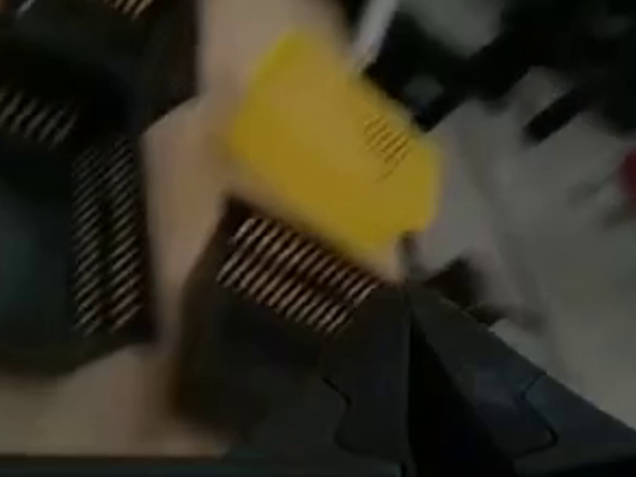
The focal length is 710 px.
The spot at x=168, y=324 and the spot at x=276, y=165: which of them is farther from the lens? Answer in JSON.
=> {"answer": "spot at x=276, y=165"}
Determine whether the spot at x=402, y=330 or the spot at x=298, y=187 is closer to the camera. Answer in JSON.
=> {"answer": "spot at x=402, y=330"}
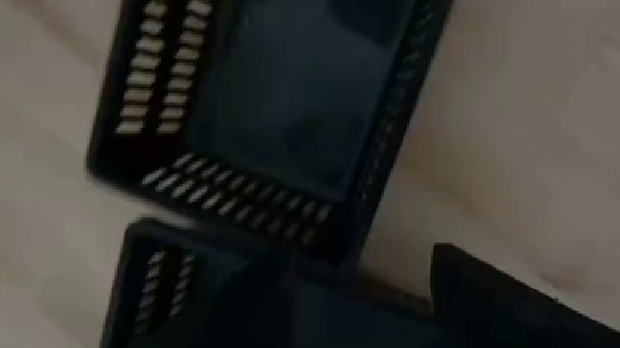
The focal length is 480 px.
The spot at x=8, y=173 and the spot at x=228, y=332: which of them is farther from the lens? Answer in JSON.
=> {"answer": "spot at x=8, y=173"}
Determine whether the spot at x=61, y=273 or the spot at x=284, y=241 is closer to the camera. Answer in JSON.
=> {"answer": "spot at x=284, y=241"}
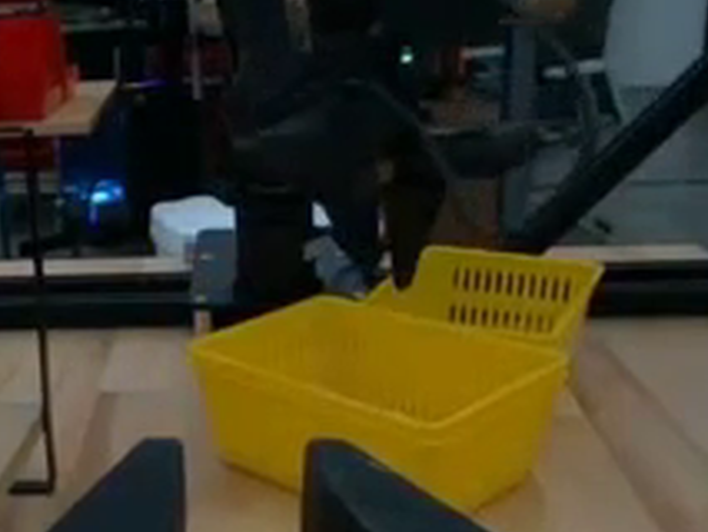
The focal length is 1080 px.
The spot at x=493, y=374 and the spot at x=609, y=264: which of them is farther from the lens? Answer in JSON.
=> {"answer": "spot at x=609, y=264"}
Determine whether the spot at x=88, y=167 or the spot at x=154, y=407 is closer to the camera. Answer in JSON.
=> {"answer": "spot at x=154, y=407"}
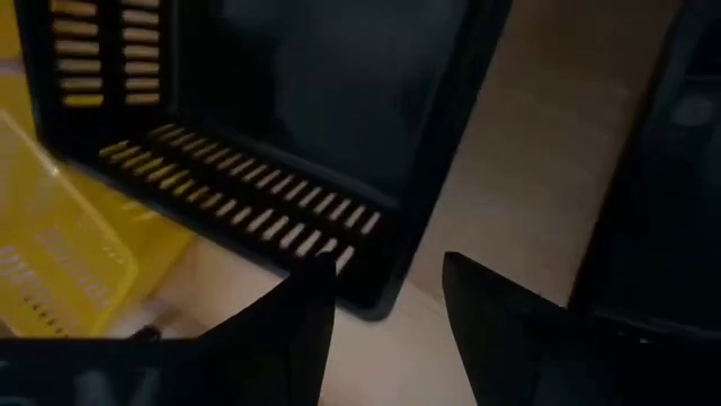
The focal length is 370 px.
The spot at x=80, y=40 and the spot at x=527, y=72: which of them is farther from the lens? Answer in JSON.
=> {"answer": "spot at x=80, y=40"}
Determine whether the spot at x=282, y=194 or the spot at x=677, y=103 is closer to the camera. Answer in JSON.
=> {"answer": "spot at x=677, y=103"}
